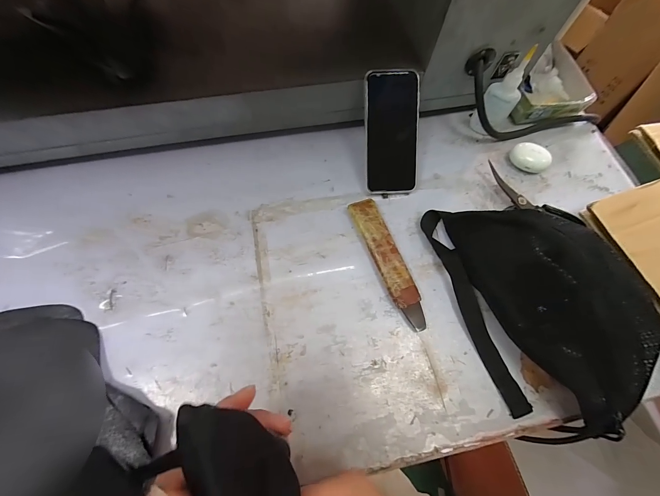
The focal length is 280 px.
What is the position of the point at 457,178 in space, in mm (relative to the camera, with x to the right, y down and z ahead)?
(200, -109, 445)

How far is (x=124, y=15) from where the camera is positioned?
40.2 centimetres

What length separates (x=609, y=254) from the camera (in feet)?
0.94

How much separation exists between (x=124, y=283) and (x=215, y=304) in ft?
0.40

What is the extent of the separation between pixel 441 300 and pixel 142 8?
591 millimetres

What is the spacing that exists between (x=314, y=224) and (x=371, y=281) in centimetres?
11.6

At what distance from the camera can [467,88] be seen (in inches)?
17.17

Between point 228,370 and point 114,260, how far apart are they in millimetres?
216

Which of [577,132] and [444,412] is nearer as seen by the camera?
[444,412]

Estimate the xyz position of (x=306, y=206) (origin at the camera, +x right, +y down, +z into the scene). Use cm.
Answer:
(-3.4, -6.1, 42.1)

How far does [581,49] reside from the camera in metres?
1.40

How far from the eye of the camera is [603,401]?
281 millimetres

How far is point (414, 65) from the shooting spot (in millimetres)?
399

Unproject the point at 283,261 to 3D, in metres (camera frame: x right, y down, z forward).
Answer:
(-0.064, 0.018, 0.386)

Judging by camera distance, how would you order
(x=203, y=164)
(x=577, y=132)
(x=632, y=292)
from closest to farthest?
(x=632, y=292) → (x=203, y=164) → (x=577, y=132)

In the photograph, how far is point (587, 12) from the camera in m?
1.36

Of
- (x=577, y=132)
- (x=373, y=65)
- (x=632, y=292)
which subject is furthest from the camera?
(x=577, y=132)

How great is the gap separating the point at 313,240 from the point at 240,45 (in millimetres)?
302

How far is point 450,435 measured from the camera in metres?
0.31

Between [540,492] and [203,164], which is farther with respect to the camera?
[540,492]

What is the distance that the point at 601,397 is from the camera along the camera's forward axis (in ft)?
0.93

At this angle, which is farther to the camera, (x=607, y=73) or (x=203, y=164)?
(x=607, y=73)

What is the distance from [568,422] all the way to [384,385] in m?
0.21
